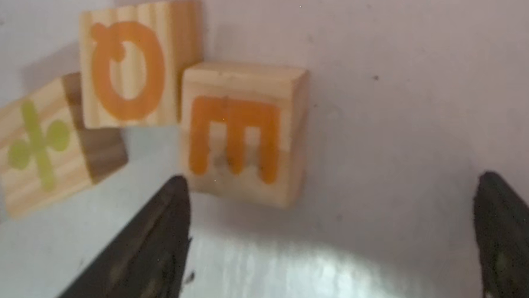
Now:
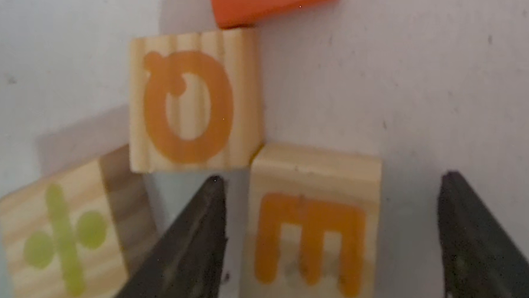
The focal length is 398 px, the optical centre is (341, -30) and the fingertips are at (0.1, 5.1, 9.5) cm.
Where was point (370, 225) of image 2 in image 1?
[284, 120]
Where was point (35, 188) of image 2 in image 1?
[14, 104]
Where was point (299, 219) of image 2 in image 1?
[224, 117]
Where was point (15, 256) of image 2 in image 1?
[2, 160]
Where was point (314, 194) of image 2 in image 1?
[236, 95]
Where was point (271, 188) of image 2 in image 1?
[200, 92]
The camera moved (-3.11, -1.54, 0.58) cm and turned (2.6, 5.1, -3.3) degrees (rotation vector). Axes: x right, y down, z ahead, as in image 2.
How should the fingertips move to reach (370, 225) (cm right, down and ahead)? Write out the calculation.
In image 1: (284, 120)
Lens distortion: small
Without the rotation = (284, 120) rotated by (-2.6, -5.1, 3.3) degrees = (236, 139)
Disparity in x = 236 - 370 = -134 px
Pixels from centre = 236 - 341 = -105 px
Depth = (focal length · move right - pixels from centre · move ahead) / disparity = (398 · (-3.11) - (-105) · 0.58) / (-134) = (-1237.78 - (-60.9)) / (-134) = -1176.88 / (-134) = 8.8 cm
Right of the camera ≈ 0.7 cm
Down from the camera ≈ 5.3 cm
Offset = (right, down, depth) - fingertips = (0.7, 5.3, 8.8) - (0.1, 5.1, 9.5) = (0.6, 0.2, -0.7) cm
Between the fingers? yes
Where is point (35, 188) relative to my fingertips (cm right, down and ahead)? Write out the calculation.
In image 1: (14, 104)
Lens distortion: small
Without the rotation = (14, 104) rotated by (-2.6, -5.1, 3.3) degrees = (-65, 115)
Disparity in x = -65 - 35 = -100 px
Pixels from centre = -65 - 341 = -406 px
Depth = (focal length · move right - pixels from centre · move ahead) / disparity = (398 · (-3.11) - (-406) · 0.58) / (-100) = (-1237.78 - (-235.48)) / (-100) = -1002.3 / (-100) = 10.0 cm
Right of the camera ≈ -7.7 cm
Down from the camera ≈ 5.1 cm
Offset = (right, down, depth) - fingertips = (-7.7, 5.1, 10.0) - (0.1, 5.1, 9.5) = (-7.8, 0.0, 0.5) cm
Between the fingers? no
